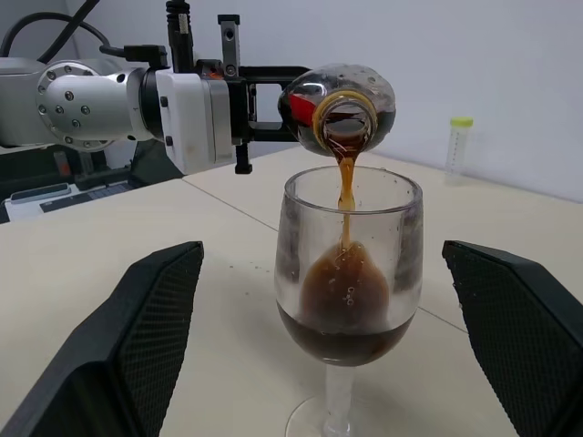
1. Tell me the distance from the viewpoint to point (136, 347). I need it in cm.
6.1 cm
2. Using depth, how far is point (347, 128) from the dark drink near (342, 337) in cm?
9.4 cm
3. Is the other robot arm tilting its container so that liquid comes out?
Yes, the other arm is tipping its container and liquid is pouring out.
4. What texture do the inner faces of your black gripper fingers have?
They have a fine, ridged or grid-like texture.
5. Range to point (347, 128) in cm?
16.3 cm
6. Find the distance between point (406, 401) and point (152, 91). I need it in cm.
26.5 cm
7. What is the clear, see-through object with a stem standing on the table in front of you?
A stemmed drinking glass
